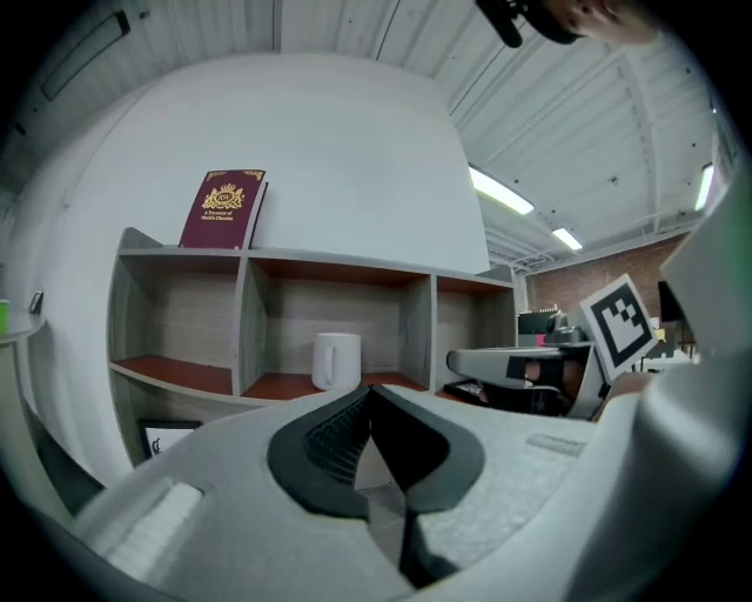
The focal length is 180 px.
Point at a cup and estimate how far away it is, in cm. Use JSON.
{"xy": [336, 360], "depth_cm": 26.6}
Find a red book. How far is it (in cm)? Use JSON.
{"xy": [223, 211], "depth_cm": 27.3}
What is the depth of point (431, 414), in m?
0.066
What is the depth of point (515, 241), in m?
2.740
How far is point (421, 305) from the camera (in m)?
0.329
